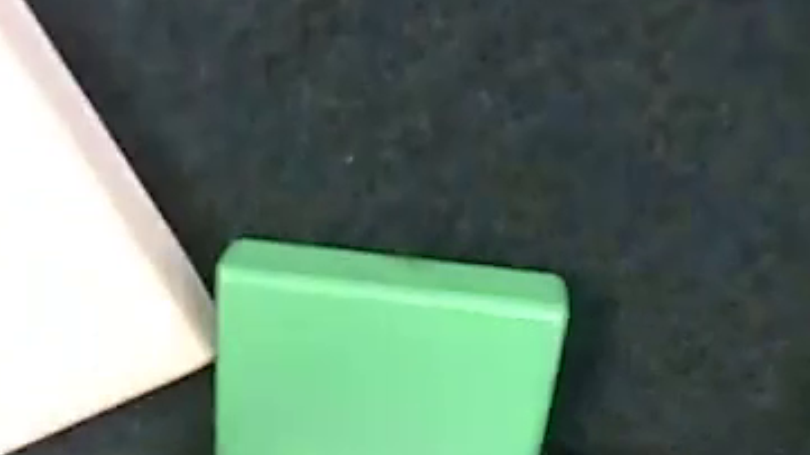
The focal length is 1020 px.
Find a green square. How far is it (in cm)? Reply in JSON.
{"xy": [382, 382], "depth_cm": 10.8}
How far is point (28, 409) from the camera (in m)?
0.119
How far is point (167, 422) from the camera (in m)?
0.123
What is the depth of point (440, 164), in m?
0.106
